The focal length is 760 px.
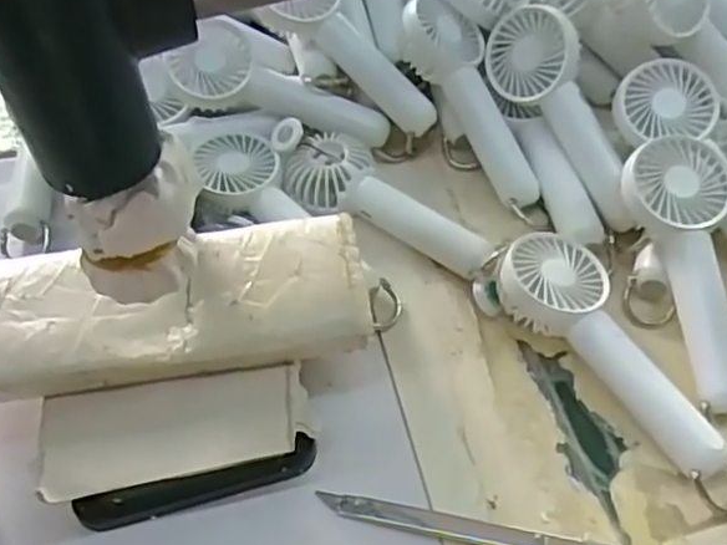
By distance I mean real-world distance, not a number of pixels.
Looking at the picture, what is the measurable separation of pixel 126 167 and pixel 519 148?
10.80 inches

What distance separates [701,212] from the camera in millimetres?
408

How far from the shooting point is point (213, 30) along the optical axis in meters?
0.488

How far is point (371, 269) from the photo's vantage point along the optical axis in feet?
1.423

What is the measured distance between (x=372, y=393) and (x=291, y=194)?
137 mm

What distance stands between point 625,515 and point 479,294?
5.30 inches

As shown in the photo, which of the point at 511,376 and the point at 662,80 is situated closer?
the point at 511,376

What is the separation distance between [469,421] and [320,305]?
3.85 inches

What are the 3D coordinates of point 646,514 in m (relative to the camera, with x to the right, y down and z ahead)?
(0.134, 0.114, 0.360)

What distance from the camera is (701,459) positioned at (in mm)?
357

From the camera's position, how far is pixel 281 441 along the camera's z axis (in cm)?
35.1

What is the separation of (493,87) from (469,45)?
0.035m

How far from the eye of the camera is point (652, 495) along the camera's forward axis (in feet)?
1.200

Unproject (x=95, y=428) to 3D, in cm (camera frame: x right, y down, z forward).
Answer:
(-12.8, 7.4, 36.3)

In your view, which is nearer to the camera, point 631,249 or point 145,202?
point 145,202

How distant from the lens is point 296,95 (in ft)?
1.616

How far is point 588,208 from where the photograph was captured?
44.8 cm

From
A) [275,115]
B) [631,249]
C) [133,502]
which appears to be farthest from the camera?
[275,115]

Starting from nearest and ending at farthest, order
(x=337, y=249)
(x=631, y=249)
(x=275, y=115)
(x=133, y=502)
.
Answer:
(x=133, y=502)
(x=337, y=249)
(x=631, y=249)
(x=275, y=115)

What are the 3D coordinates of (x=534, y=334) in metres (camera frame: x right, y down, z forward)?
(0.094, 0.034, 0.417)

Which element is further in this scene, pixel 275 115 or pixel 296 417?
pixel 275 115

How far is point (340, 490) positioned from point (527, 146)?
244 millimetres

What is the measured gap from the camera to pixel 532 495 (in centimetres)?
36.6
